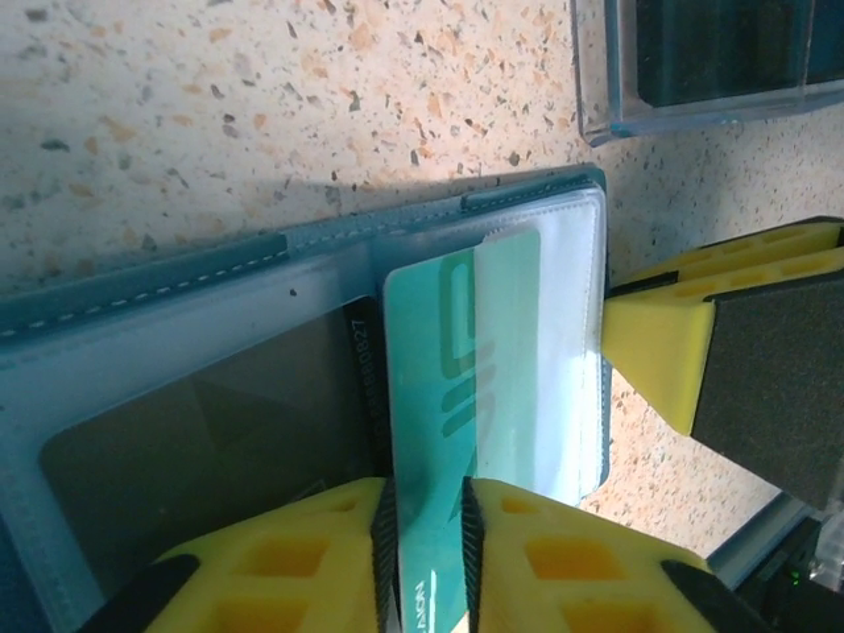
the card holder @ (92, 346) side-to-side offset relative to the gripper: left: 4 centimetres
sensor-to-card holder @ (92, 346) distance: 7 centimetres
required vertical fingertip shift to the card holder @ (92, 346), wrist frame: up: 4 centimetres
